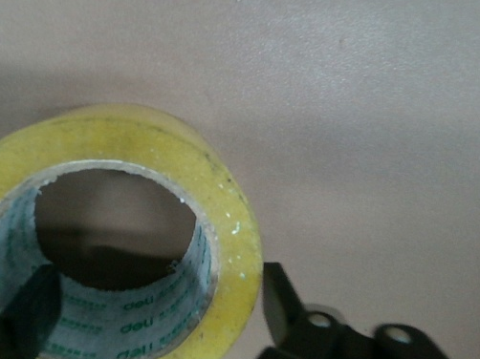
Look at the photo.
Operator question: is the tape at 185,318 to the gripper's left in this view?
no
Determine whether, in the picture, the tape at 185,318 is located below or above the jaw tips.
below
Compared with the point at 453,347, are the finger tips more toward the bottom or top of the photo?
top
